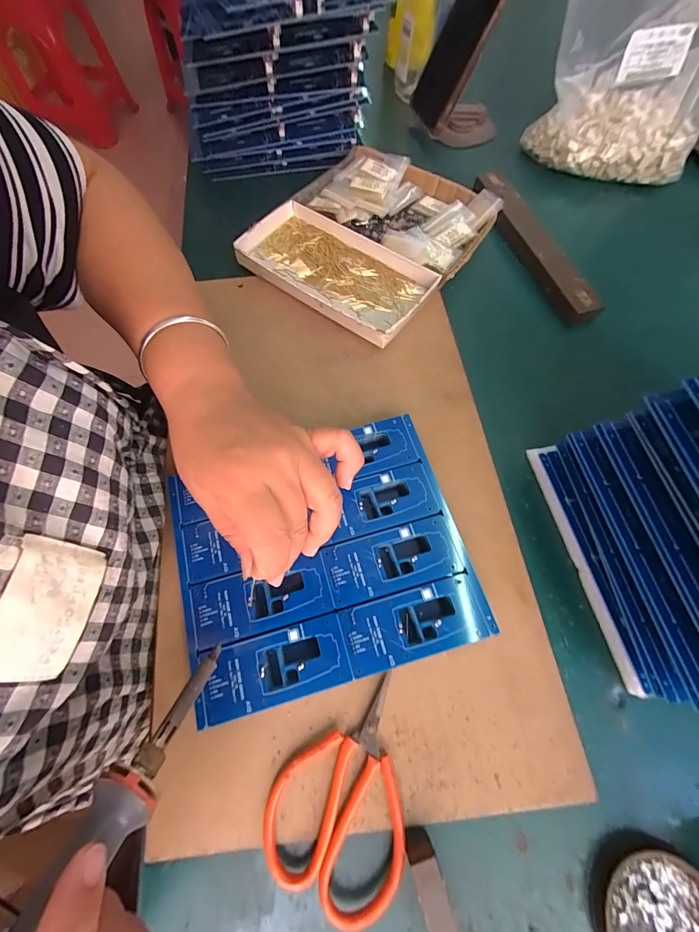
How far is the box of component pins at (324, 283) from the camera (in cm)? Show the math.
Opposite edges: (256, 223), (414, 313)
Physical size ≈ 19.0 cm
Apparent size = √((414 − 256)² + (313 − 223)²) = 182 px
Focal length ≈ 350 px
Distance = focal length × physical size / apparent size = 350 × 19.0 / 182 = 36.5 cm
